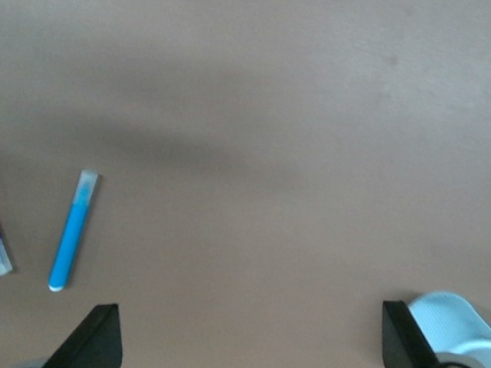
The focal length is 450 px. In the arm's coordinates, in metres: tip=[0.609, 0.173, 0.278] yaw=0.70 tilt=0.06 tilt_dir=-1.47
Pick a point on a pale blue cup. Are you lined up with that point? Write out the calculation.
Pale blue cup: at (469, 335)
Where the gripper would land: (276, 162)
Offset right in the picture ≈ 0.170 m
Offset up in the picture ≈ -0.140 m
Picture right, in the arm's axes = (cos(yaw), sin(yaw)) = (cos(0.70), sin(0.70)) = (0.765, 0.644)
Picture up, in the arm's axes = (-sin(yaw), cos(yaw)) = (-0.644, 0.765)
Move = offset right × picture right + offset up × picture up = 0.170 × (0.765, 0.644) + (-0.140) × (-0.644, 0.765) = (0.220, 0.002) m
New position = tip + move = (0.609, 0.173) + (0.220, 0.002) = (0.829, 0.175) m
Distance to move = √(0.220² + 0.002²) = 0.220 m
Lined up (within 0.02 m)? 0.220 ≥ 0.02, so no
